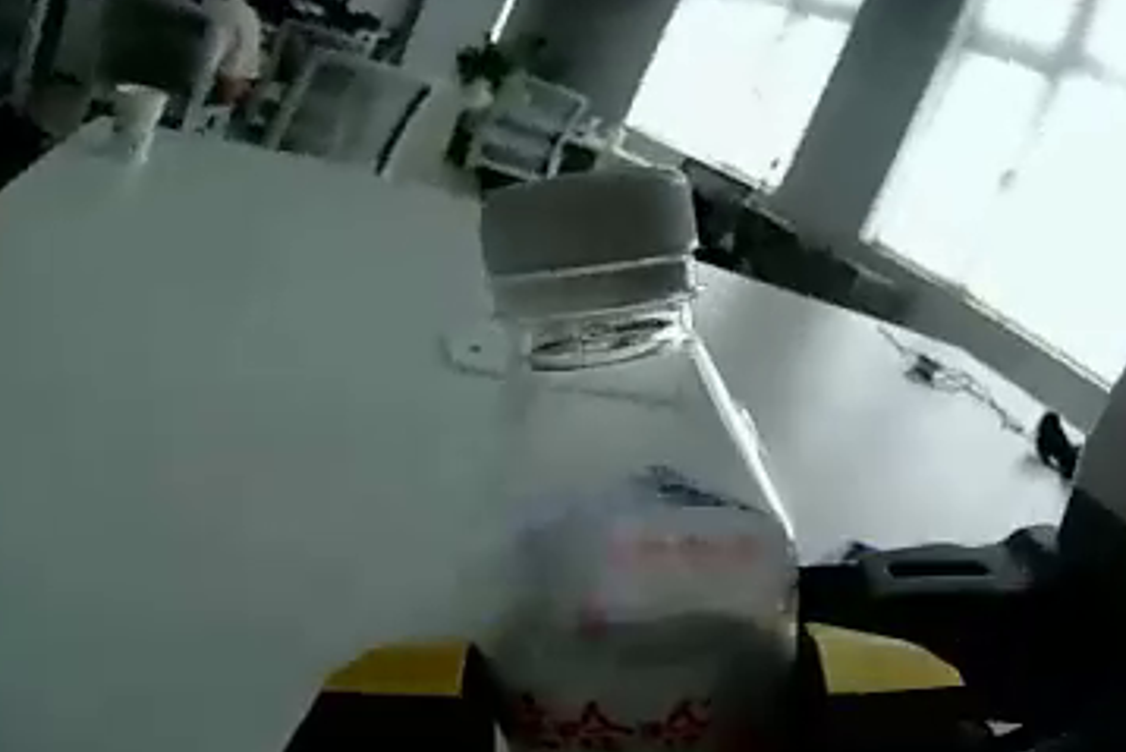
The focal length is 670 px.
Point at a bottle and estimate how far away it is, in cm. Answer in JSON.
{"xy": [636, 561], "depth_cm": 8.7}
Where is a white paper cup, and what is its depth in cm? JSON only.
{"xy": [139, 105], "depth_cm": 58.4}
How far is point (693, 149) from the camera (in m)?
4.01
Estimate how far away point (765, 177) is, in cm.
350.7
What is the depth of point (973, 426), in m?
1.07
